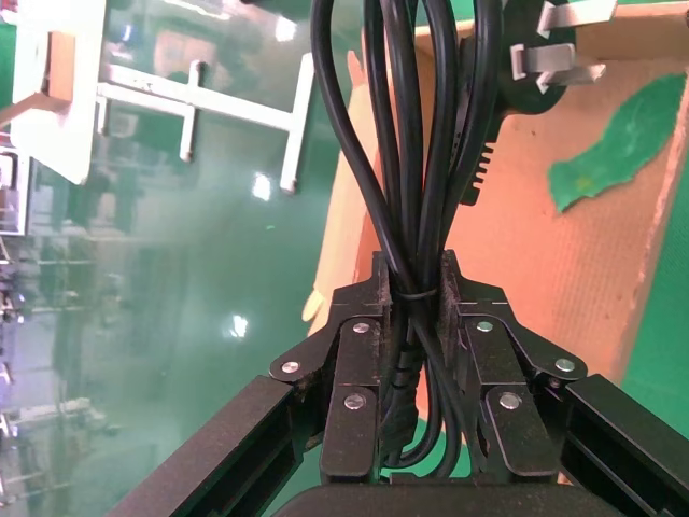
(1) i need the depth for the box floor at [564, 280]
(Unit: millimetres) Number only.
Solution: 272
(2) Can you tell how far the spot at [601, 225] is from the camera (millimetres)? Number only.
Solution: 256
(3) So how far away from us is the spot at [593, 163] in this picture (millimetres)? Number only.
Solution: 258
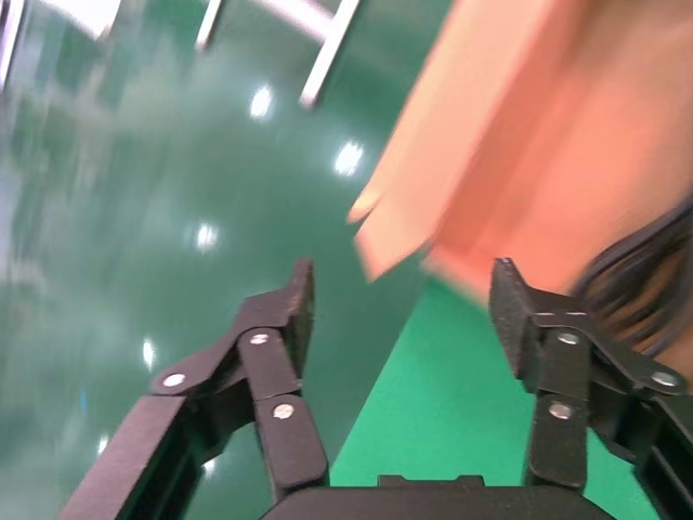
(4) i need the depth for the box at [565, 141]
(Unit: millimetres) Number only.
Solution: 312
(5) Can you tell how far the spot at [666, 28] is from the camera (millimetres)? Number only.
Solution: 272
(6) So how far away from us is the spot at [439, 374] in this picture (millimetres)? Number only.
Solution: 370
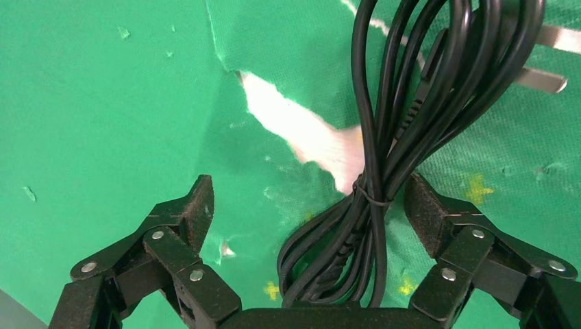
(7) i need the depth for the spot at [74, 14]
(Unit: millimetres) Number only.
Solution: 188
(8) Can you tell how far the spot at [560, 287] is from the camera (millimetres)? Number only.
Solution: 83
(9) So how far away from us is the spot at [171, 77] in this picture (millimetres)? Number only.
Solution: 182
